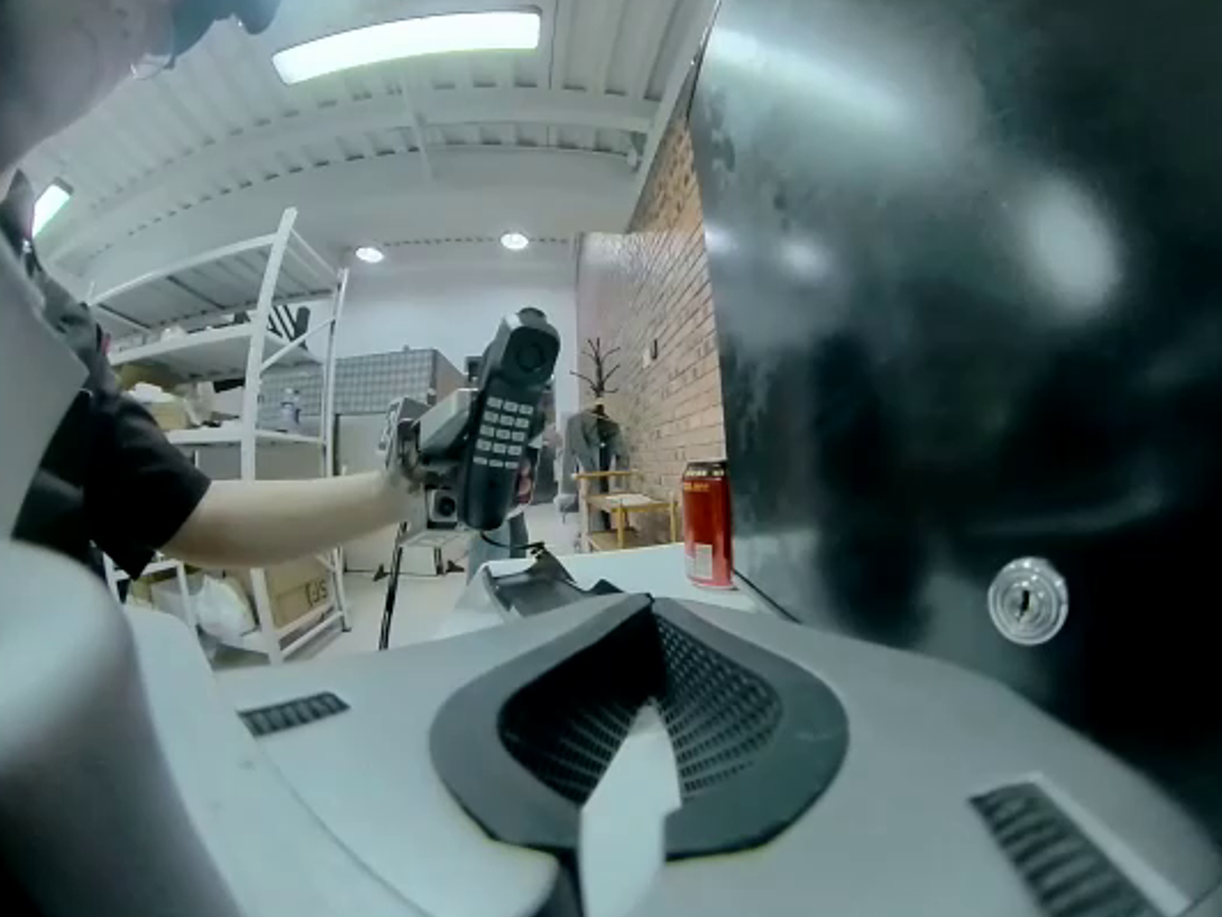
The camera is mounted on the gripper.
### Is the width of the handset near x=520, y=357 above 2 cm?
yes

